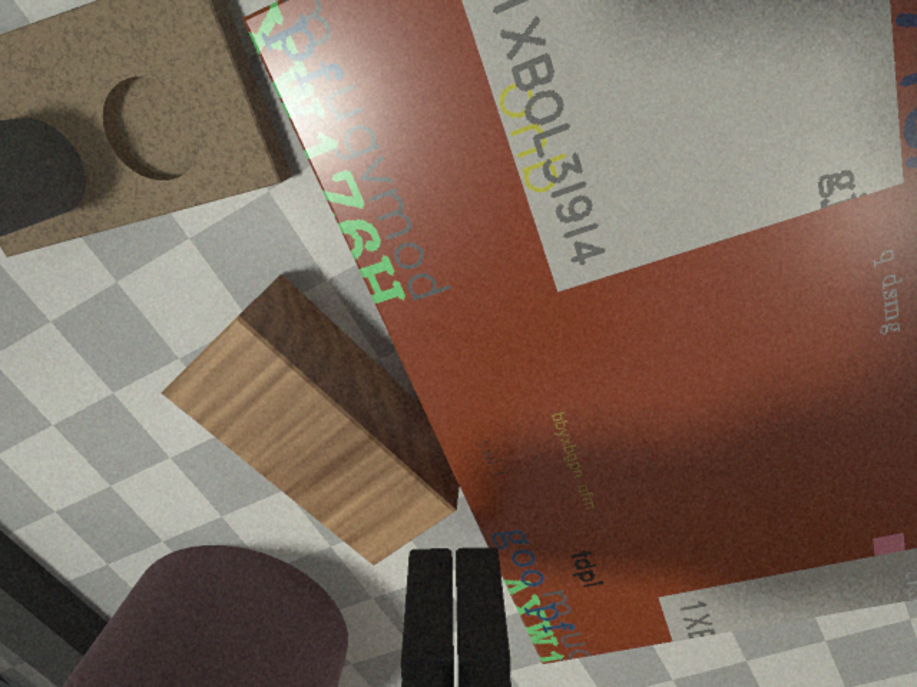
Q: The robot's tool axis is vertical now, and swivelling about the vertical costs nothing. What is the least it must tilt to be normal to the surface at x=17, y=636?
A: 0 deg.
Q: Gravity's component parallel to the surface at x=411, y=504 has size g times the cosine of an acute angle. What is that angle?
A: 90 deg.
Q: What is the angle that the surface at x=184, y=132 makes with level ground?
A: 0 deg.
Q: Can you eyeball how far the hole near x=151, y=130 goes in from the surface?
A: 0.6 cm.
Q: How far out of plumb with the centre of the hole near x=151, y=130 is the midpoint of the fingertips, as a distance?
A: 12.3 cm.
